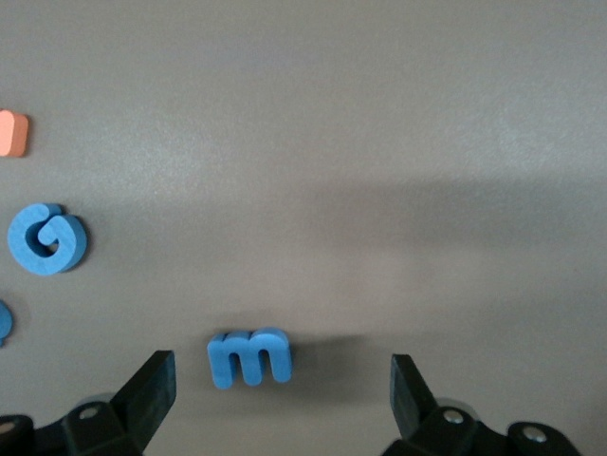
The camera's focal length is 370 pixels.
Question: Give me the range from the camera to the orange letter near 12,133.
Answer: 6.3 inches

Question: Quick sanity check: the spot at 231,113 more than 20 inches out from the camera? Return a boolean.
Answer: false

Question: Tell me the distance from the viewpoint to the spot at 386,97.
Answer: 6.2 inches

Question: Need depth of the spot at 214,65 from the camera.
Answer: 6.3 inches

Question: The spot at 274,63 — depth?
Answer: 6.2 inches

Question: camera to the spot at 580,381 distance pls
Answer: 6.6 inches

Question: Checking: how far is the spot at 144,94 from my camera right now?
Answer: 6.4 inches

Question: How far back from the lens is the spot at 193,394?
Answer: 7.1 inches

